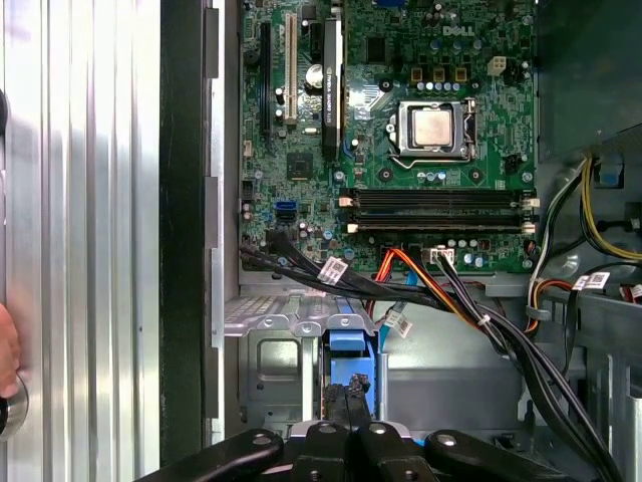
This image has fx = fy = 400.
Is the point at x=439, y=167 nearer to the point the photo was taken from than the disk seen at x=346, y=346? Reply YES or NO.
NO
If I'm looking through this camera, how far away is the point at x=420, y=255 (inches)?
11.8
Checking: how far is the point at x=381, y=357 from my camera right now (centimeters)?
19.8
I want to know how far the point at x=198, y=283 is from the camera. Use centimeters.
17.1
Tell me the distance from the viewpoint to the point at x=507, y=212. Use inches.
12.8
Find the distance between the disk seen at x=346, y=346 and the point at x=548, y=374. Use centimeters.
15.2
